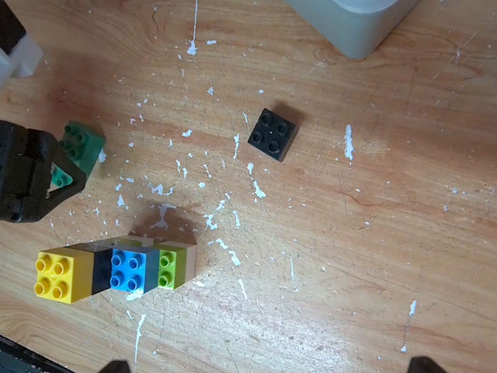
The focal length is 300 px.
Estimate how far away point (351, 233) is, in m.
0.262
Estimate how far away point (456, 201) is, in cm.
24.2
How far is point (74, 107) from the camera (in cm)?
32.9
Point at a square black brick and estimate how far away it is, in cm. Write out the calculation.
Position in the image: (273, 134)
Edges: (255, 126), (290, 144)
Size in pixels = √((290 − 255)² + (144 − 126)²) = 39 px
True size ≈ 3.4 cm
Distance = focal length × true size / size in pixels = 300 × 3.4 / 39 = 26.2 cm
